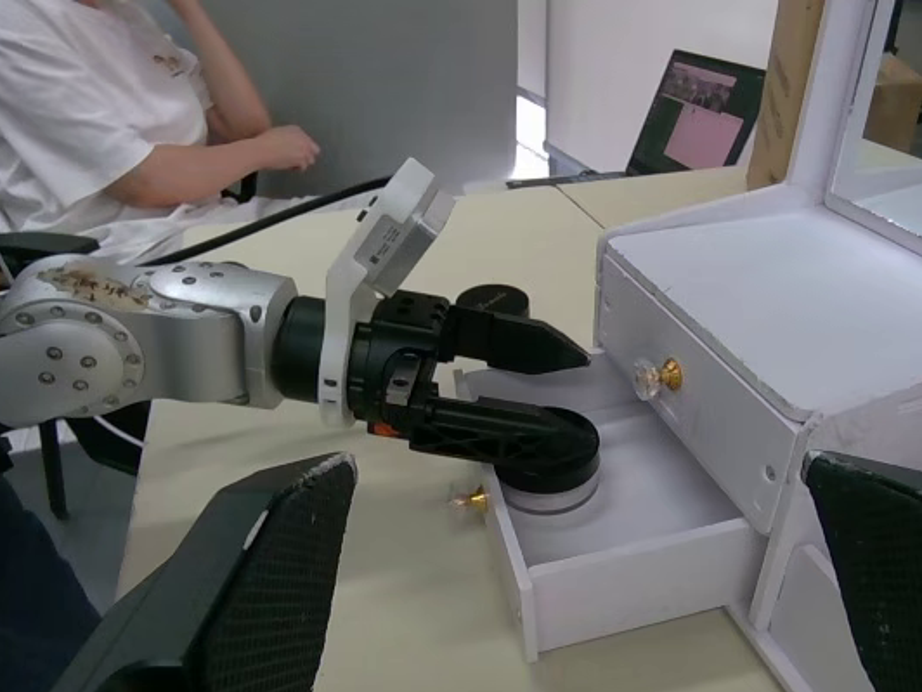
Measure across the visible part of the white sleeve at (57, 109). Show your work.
Actual size ≈ 15.7 cm
Endpoints: (13, 150), (94, 76)
Size in pixels = √((94 - 13)² + (150 - 76)²) = 110 px
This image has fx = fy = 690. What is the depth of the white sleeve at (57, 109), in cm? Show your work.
Depth = focal length × actual size / size in pixels = 690 × 15.7 / 110 = 98.5 cm
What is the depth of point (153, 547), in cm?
33.2
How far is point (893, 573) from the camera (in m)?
0.081
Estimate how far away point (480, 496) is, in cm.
32.7
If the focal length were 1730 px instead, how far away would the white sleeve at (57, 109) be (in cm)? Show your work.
Depth = focal length × actual size / size in pixels = 1730 × 15.7 / 110 = 246.9 cm
